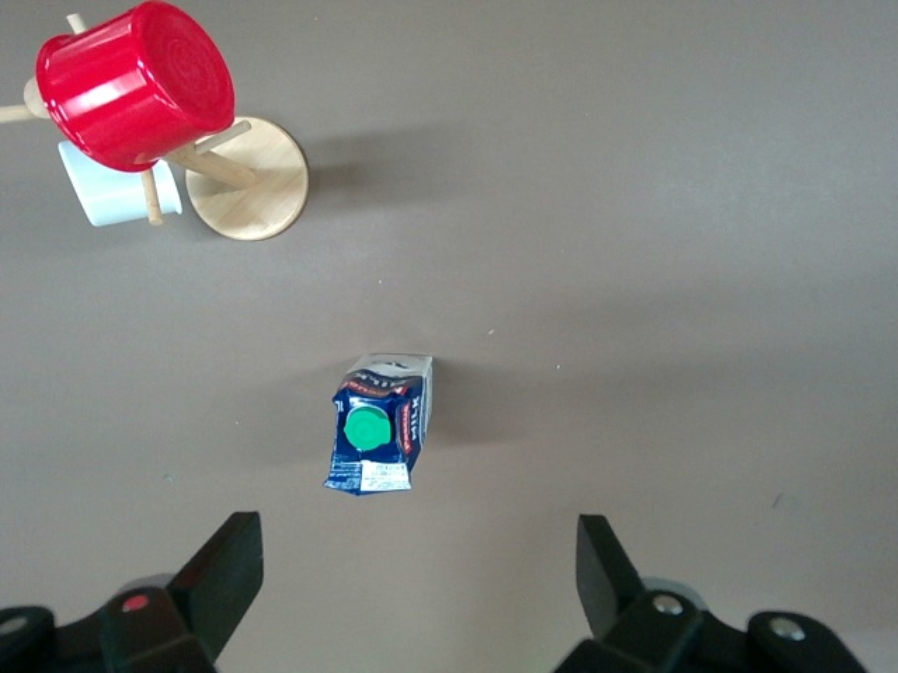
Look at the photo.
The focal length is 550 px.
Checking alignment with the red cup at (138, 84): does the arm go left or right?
Easy: left.

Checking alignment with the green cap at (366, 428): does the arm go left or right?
Easy: left.

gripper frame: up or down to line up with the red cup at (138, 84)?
You'd move up.

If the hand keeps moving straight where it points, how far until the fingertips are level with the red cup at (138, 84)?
12.4cm.

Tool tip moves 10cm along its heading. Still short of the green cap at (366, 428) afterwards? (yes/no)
yes

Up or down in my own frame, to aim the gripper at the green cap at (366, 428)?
It's down.

